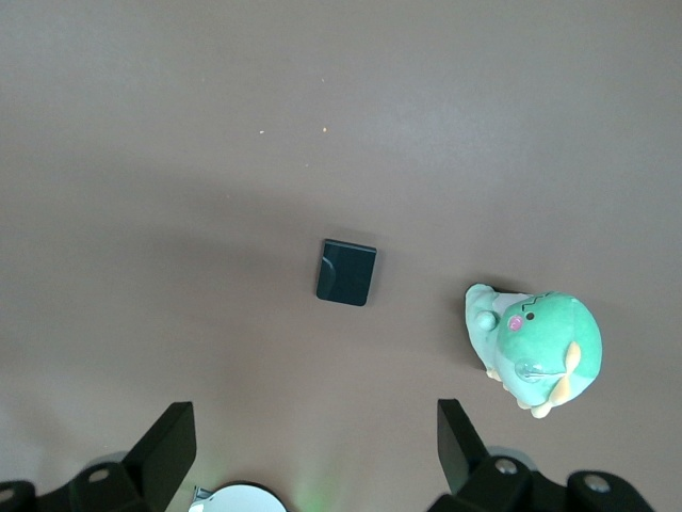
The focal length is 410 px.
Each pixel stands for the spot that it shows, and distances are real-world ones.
measured distance the point at x=356, y=283 to the point at x=539, y=176: 0.279 metres
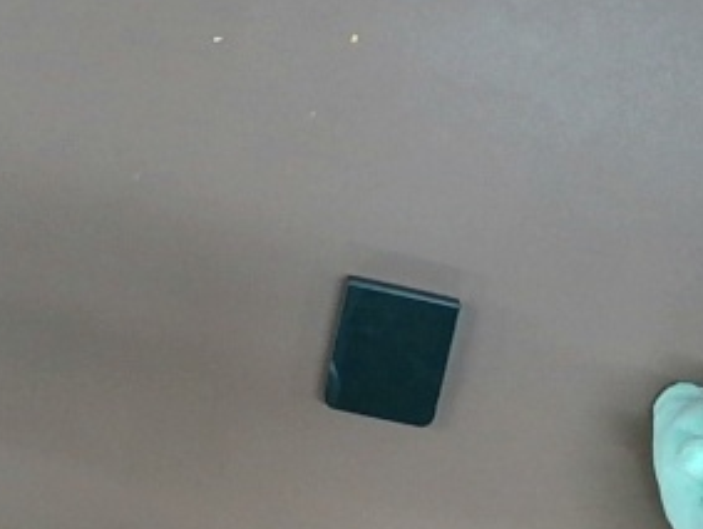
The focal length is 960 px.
measured distance the point at x=115, y=326 to the point at x=378, y=269: 0.172 metres
